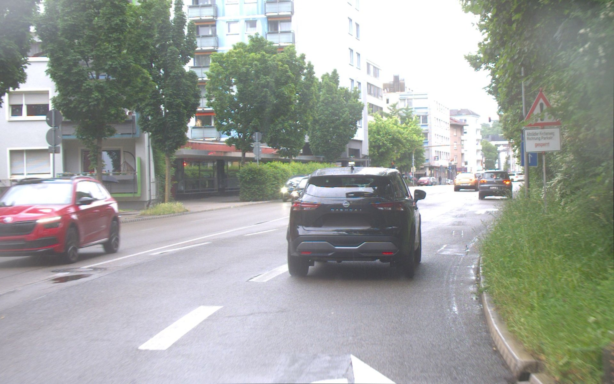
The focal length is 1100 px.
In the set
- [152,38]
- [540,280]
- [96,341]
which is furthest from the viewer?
[152,38]

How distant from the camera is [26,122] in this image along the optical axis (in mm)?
51919

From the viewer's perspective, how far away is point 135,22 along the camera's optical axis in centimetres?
3994

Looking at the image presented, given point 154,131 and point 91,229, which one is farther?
point 154,131

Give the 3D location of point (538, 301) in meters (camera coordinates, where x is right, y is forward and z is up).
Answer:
(2.13, 10.02, -1.03)

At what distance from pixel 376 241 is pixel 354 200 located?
2.04ft

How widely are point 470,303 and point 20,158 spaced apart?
42319mm

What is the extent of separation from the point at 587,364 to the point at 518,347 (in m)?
2.12

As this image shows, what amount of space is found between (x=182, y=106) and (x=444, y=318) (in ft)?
124

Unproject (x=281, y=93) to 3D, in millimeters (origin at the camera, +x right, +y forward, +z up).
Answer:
(-1478, 69528, 5927)

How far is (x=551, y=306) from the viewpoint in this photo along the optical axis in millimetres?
9472

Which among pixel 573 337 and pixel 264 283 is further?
pixel 264 283

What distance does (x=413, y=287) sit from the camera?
14.5 m

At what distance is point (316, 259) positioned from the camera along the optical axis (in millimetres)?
14928

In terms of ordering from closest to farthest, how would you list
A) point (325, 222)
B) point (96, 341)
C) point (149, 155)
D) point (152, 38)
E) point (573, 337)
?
point (573, 337), point (96, 341), point (325, 222), point (152, 38), point (149, 155)

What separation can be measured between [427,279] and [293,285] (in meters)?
1.86

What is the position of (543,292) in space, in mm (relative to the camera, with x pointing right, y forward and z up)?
(2230, 10262, -970)

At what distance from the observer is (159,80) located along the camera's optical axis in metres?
41.7

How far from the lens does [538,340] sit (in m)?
8.40

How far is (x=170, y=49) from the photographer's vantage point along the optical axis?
1901 inches

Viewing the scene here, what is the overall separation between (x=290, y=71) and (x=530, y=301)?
57.1 m

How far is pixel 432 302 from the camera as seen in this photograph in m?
12.8

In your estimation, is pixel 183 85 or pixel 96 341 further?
pixel 183 85
